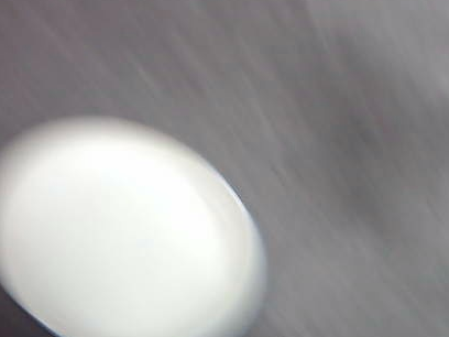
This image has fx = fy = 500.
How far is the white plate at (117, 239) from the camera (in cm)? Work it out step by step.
Actual span ~ 26.0 cm
Opposite edges: (8, 146), (238, 336)
Span in the image = sqrt((238 - 8)**2 + (336 - 146)**2) = 298 px
Distance = focal length * actual span / span in the image = 500 * 26.0 / 298 = 43.6 cm
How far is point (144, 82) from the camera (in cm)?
53.0
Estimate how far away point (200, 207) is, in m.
0.456
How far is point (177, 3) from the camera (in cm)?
61.4
